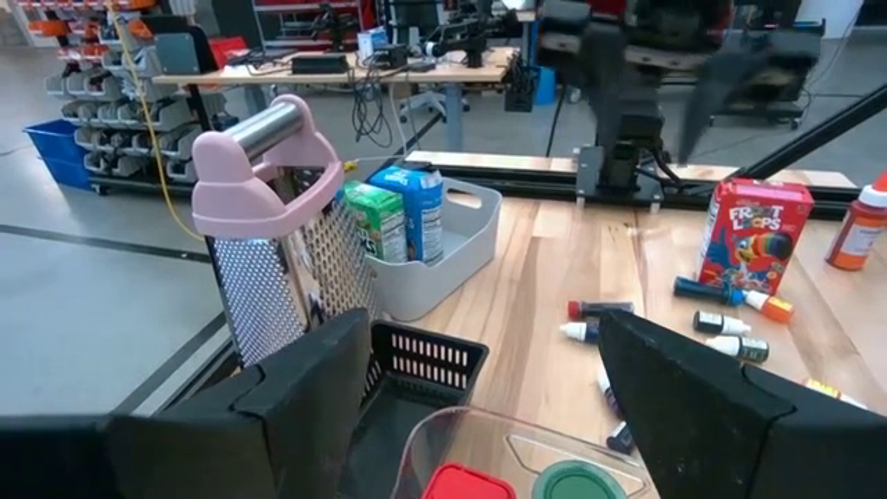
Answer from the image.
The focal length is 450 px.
Prompt: Say the move that gets the fingers lined up with the green lid at 571,478. In inches, please. Digits only. Use signs: + is right and down.
Response: 2.0, 4.9

Prompt: Relative to the gripper, how far over to the left or right is the tray at 426,365 (inches)? Digits only. Positive means right.
Response: -1.2

Prompt: how far left right up down to get on the red lid at 453,476
In inches, please. Digits only. Use signs: + is right and down.
Response: -0.3, 5.7

Prompt: What is the vertical displacement of the tray at 426,365 from the gripper axis in the gripper's frame (inches)? Digits only. Count down as positive.
Response: 7.0

Prompt: Would the gripper still be short of the red lid at 453,476 after advancing 7.9 inches in the direction it points? (Y/N)
Response: N.

